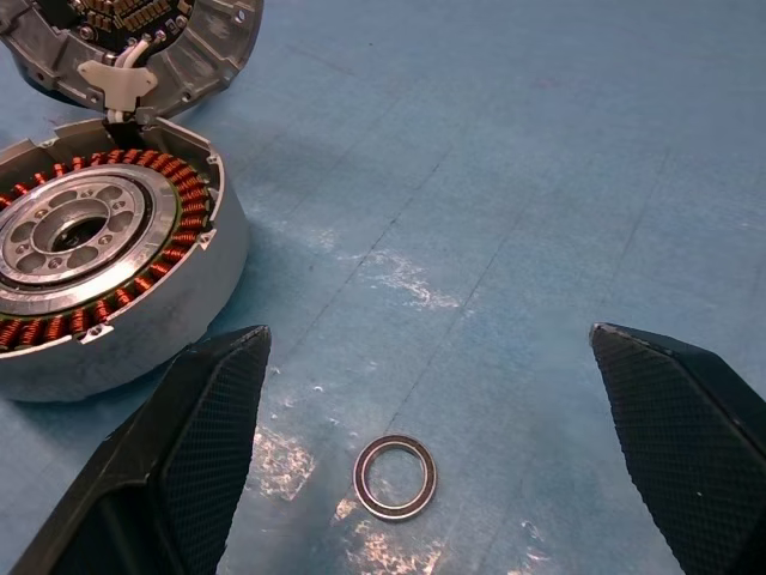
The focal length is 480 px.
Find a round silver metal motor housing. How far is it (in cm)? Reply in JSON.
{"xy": [89, 228], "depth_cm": 15.4}
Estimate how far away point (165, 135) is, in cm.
16.8
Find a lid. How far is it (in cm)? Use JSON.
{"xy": [145, 59], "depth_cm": 15.9}
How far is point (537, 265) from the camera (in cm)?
16.0
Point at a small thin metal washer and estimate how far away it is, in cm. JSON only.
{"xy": [384, 443], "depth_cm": 12.9}
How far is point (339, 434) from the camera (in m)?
0.133
